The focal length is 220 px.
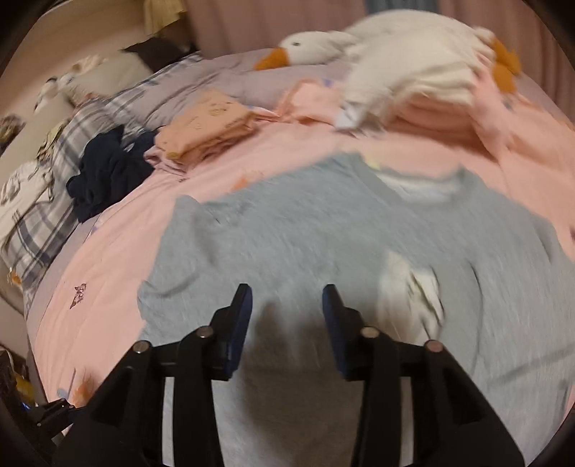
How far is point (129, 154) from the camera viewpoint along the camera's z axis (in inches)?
14.64

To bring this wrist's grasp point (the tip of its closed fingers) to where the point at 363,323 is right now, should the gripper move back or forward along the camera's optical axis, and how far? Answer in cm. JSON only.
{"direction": "back", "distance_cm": 4.4}

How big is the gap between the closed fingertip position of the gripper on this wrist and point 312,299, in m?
0.039

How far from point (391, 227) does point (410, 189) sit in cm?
6.1

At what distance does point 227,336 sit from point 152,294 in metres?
0.169

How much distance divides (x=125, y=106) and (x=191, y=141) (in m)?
0.637

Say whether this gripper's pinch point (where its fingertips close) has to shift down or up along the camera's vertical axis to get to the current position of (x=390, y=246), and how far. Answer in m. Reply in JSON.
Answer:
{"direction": "up", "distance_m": 0.027}

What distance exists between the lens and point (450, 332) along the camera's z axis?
0.116m

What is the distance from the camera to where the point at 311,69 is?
0.388 m

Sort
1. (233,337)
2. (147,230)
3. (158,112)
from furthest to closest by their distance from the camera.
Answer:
(158,112) → (147,230) → (233,337)

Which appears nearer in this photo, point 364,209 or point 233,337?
point 233,337

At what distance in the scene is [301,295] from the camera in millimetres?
166

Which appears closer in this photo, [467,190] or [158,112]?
[467,190]

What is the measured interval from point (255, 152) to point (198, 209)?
132mm

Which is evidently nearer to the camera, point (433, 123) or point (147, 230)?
point (433, 123)

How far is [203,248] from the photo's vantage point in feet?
0.742

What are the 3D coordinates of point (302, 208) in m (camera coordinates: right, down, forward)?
(0.014, -0.027, 0.222)

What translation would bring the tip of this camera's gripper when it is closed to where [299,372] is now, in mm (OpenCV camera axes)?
(6, 57, 0)

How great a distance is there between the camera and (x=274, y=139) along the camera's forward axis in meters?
0.341

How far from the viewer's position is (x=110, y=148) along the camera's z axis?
32.1cm

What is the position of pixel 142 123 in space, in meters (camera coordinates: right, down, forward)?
(-0.481, -0.368, 0.540)

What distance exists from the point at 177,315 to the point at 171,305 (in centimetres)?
1.4

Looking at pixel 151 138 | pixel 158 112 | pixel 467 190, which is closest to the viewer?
pixel 467 190

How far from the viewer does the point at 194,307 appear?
0.593ft

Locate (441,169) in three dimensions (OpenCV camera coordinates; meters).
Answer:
(0.187, -0.080, 0.213)

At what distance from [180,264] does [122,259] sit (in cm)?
13.4

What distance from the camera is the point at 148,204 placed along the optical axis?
1.039 feet
